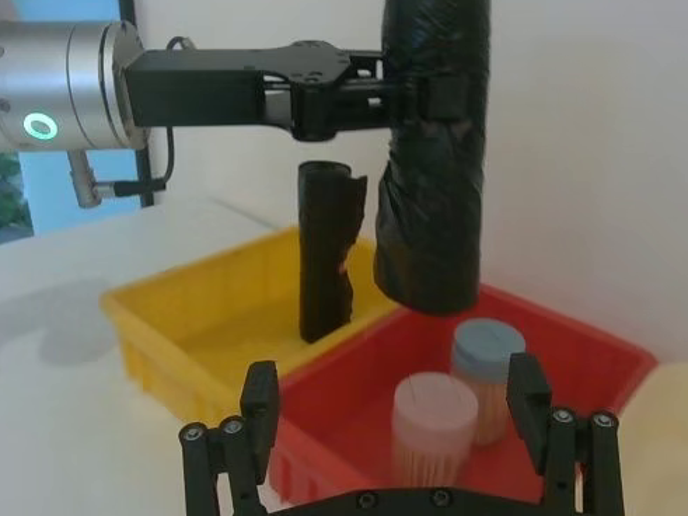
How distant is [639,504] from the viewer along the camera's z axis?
34.0cm

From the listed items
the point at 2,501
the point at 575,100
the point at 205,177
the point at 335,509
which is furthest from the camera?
the point at 205,177

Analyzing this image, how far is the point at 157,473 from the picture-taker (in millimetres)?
379

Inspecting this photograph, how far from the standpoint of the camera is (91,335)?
0.51 metres

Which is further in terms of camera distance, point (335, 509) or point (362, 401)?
point (362, 401)

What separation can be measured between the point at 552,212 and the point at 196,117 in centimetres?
33.2

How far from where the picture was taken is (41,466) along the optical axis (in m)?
0.39

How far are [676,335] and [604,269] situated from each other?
7.6 centimetres

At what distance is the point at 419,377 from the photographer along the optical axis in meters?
0.34

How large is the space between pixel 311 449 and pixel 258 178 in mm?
489

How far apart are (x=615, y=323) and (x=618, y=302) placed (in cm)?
2.0

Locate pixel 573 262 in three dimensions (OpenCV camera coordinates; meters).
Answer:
(0.204, 0.004, 0.478)

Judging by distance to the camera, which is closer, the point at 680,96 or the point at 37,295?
the point at 680,96

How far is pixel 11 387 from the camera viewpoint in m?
0.45

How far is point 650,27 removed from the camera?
37.8cm

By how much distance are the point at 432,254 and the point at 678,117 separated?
24.5 centimetres

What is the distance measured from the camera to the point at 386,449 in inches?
15.26

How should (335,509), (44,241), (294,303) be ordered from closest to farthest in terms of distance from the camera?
(335,509), (294,303), (44,241)

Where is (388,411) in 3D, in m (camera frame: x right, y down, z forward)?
(0.035, 0.117, 0.422)

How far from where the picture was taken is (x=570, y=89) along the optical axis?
0.43m

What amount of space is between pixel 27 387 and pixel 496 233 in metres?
0.43

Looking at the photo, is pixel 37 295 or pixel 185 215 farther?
pixel 185 215

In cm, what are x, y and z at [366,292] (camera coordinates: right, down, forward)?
(2.3, 3.4, 55.6)
